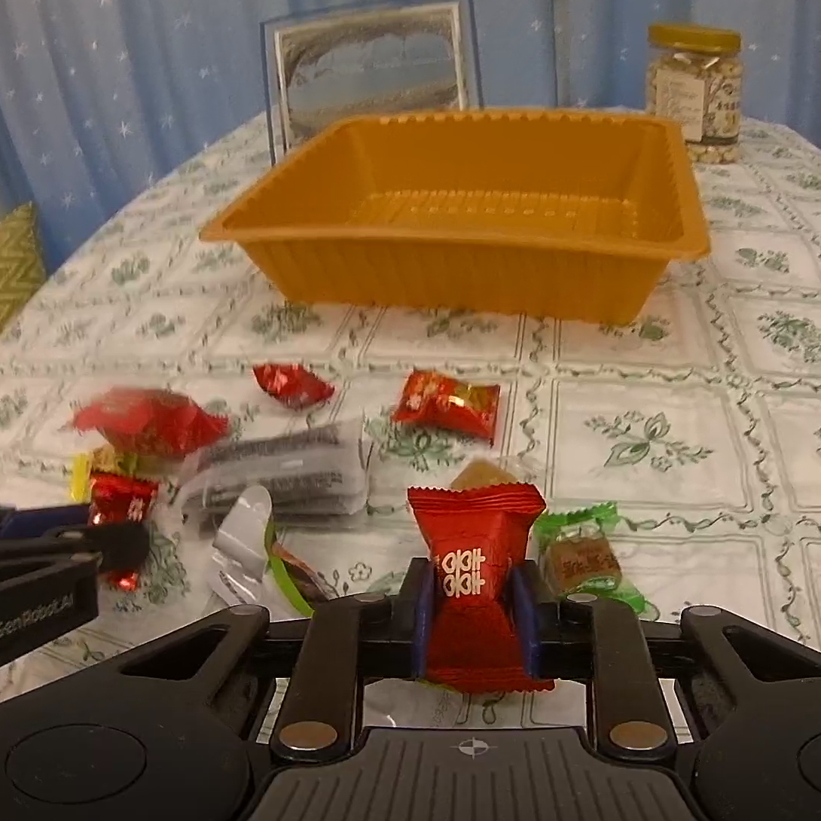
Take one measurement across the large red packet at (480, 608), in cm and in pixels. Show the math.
True span ~ 5.3 cm
Opposite edges: (475, 489), (484, 691)
Apparent span = sqrt((484 - 475)**2 + (691 - 489)**2) = 202 px
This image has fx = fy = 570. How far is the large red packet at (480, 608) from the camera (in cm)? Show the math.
Depth = focal length * true span / apparent span = 570 * 5.3 / 202 = 15.0 cm
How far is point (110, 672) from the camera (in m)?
0.061
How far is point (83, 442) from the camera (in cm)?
25.9
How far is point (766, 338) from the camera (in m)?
0.274
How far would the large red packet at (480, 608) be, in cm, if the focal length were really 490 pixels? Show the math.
Depth = focal length * true span / apparent span = 490 * 5.3 / 202 = 12.9 cm
